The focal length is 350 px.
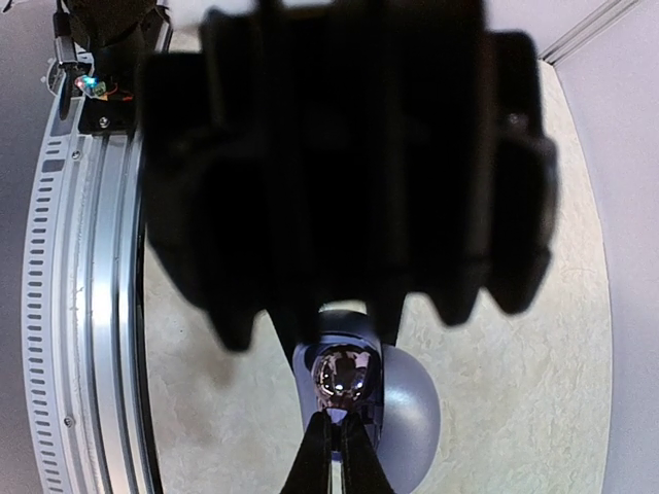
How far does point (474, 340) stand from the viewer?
1.278 ft

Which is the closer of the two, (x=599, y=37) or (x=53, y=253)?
(x=53, y=253)

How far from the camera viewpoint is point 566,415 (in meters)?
0.416

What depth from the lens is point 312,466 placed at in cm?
6.5

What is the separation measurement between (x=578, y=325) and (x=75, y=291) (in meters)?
0.666

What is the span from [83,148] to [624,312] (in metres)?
0.841

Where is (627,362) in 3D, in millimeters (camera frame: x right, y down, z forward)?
(531, 211, 449)

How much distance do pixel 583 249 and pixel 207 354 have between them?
57.4cm

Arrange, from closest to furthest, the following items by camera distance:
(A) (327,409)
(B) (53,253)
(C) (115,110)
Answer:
(A) (327,409) < (B) (53,253) < (C) (115,110)

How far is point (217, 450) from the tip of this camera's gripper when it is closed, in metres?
0.270

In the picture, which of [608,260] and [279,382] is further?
[608,260]

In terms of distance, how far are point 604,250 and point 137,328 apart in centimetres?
71.7

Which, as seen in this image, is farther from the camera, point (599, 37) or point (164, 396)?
point (599, 37)

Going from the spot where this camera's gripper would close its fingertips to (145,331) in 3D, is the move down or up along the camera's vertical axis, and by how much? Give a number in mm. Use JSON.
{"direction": "down", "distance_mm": 29}

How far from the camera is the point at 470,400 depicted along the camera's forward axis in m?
0.374

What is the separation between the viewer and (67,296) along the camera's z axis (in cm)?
27.5

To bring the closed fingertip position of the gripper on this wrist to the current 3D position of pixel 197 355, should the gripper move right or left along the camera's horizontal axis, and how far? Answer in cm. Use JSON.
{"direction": "left", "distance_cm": 12.8}

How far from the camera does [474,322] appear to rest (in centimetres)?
39.4

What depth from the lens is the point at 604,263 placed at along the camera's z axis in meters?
0.499

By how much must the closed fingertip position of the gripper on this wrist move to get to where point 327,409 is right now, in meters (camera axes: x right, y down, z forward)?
(-0.002, -0.008, -0.005)

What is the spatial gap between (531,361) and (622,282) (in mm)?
274

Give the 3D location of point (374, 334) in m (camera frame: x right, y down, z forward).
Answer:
(0.013, 0.026, 0.101)

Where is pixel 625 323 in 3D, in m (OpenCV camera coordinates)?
(0.526, 0.140, 0.465)

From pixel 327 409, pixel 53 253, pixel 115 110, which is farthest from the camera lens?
pixel 115 110

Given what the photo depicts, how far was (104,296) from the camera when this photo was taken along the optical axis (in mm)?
288

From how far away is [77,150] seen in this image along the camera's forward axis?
0.299m

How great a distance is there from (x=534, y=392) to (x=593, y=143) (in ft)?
1.566
